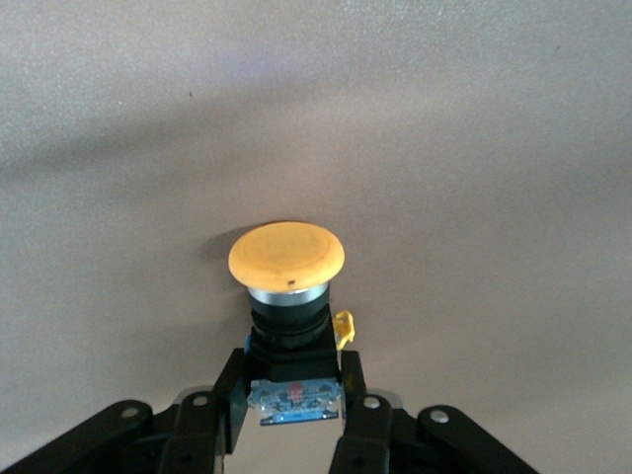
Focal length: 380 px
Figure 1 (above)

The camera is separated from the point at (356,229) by 14.9 centimetres.
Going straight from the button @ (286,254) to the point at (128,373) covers 10.1 centimetres.
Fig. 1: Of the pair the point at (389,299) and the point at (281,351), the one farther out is the point at (389,299).
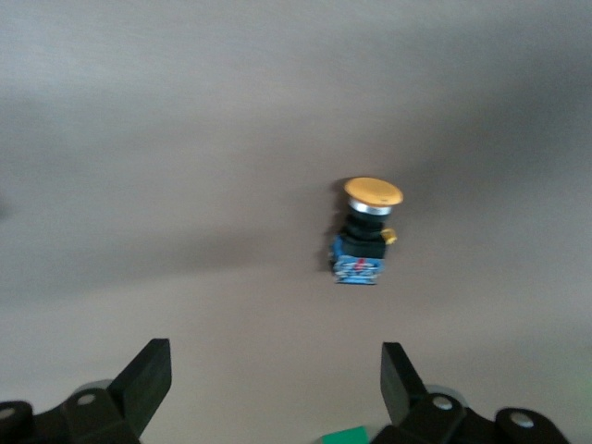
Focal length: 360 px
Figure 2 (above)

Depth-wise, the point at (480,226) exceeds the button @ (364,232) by 4.1 centimetres.
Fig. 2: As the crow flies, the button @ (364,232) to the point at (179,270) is 14.6 centimetres.
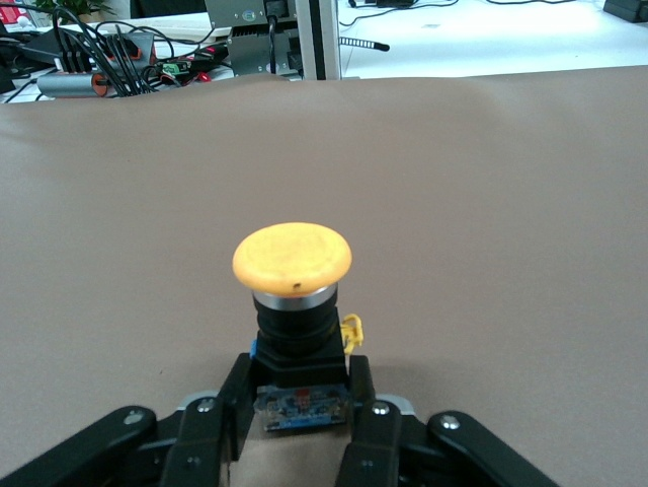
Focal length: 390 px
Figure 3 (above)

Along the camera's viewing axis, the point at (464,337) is 18.3 centimetres out.
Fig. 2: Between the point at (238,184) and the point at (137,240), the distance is 8.8 centimetres.
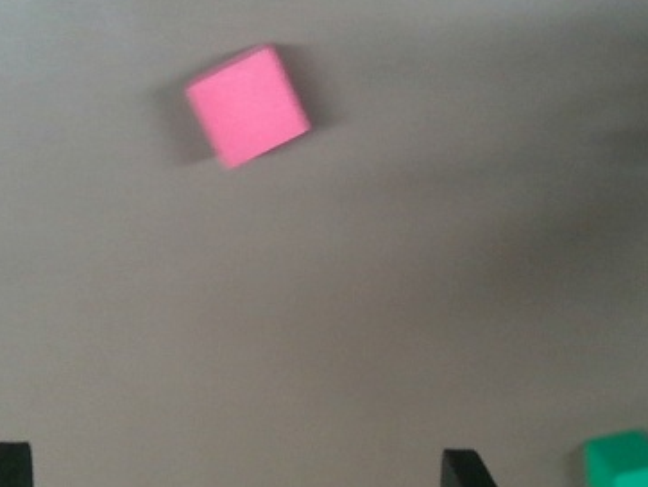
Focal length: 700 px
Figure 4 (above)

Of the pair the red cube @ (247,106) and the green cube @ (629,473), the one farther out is the green cube.
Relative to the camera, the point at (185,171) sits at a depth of 50.9 centimetres.
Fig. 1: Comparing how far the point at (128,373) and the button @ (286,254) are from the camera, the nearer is the button @ (286,254).
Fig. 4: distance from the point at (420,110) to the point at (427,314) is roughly 16.6 centimetres
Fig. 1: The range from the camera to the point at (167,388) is 17.4 centimetres.
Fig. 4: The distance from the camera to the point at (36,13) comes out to 45.9 centimetres.
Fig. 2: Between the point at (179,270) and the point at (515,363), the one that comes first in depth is the point at (179,270).
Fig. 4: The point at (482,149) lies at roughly 53.2 centimetres from the camera.
